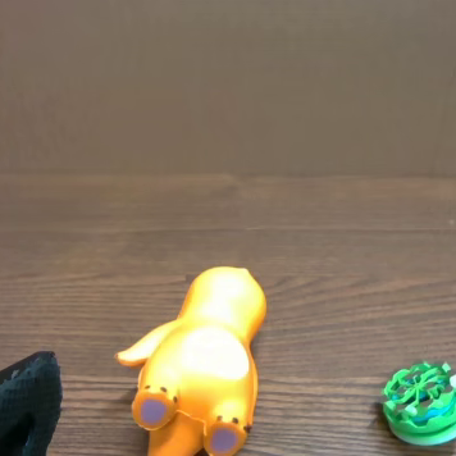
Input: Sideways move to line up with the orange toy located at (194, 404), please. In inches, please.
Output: It's 1.5 inches left.
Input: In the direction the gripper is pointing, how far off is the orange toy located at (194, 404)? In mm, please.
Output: Estimated 83 millimeters.
